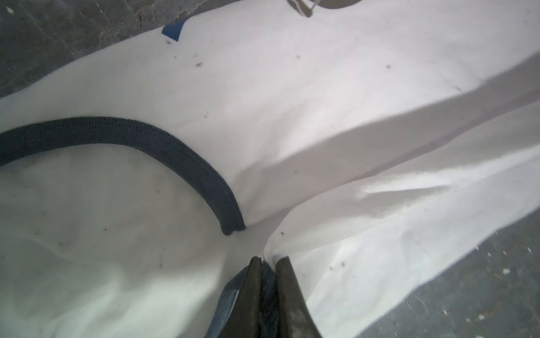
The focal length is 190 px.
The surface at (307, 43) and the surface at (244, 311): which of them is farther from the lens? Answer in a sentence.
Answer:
Of the surface at (307, 43) and the surface at (244, 311), the one farther from the camera is the surface at (307, 43).
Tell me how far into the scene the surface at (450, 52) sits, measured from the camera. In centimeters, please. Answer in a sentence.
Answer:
The distance from the camera to the surface at (450, 52) is 14.7 centimeters.
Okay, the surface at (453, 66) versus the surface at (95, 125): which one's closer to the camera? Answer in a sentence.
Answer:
Of the surface at (453, 66) and the surface at (95, 125), nearest the camera position is the surface at (95, 125).
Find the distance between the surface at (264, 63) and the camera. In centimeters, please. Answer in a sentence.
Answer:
Along the camera's viewing axis, the surface at (264, 63) is 13.6 centimeters out.
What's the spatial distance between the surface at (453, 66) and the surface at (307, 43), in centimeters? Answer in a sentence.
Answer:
The distance from the surface at (453, 66) to the surface at (307, 43) is 11.7 centimeters.
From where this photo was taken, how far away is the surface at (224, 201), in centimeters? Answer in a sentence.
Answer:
From where the picture was taken, the surface at (224, 201) is about 12.5 centimeters away.
